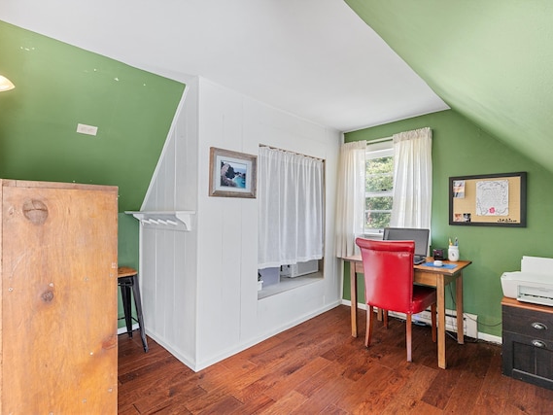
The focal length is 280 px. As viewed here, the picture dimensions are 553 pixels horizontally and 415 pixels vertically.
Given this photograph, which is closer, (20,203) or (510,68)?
(510,68)

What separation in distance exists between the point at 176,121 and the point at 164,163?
449mm

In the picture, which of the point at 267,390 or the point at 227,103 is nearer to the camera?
the point at 267,390

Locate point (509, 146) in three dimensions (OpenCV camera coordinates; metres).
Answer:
(2.20, -0.58, 2.54)

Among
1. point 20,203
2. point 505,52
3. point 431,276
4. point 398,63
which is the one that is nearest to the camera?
point 505,52

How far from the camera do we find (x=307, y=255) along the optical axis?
3431 millimetres

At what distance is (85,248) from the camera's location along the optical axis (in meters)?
1.19

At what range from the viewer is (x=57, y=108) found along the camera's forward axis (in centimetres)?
203

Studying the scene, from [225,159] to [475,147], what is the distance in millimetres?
2528

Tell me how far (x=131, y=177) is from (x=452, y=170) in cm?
334

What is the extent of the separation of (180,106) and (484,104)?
2.30 m

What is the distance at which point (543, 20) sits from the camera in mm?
539

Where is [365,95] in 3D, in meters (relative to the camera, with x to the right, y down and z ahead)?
(0.85, -1.06, 2.61)

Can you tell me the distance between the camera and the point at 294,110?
3.05 meters

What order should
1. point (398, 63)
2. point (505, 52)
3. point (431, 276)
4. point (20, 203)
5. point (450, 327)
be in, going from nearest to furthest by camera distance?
1. point (505, 52)
2. point (20, 203)
3. point (398, 63)
4. point (431, 276)
5. point (450, 327)

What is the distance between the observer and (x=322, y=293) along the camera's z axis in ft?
11.7

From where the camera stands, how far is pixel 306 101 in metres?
2.80

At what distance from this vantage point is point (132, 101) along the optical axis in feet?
7.44

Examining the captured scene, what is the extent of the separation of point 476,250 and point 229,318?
2560mm

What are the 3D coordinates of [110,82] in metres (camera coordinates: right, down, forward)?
(-1.20, -0.91, 2.09)

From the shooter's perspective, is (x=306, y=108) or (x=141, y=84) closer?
(x=141, y=84)

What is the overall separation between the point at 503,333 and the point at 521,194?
1295 millimetres

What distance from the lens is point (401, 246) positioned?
7.74 feet
